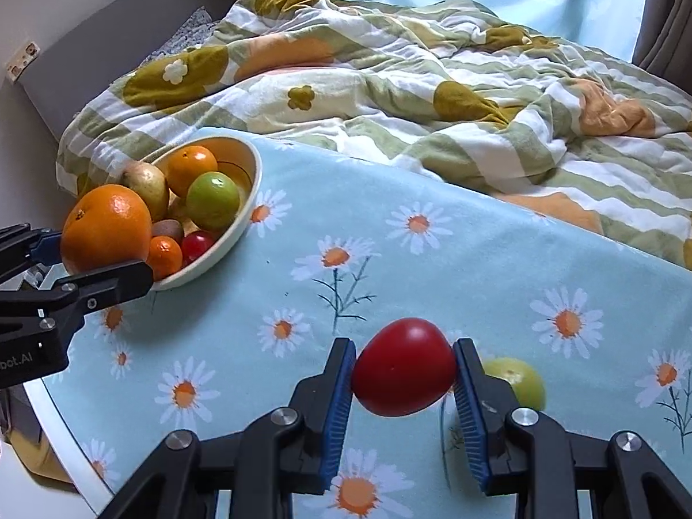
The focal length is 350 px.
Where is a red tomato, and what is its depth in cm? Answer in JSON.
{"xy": [407, 365], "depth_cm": 10.1}
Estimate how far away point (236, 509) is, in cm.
4.6
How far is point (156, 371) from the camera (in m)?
0.238
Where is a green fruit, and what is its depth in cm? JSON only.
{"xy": [529, 389], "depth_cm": 17.5}
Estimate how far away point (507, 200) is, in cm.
52.5
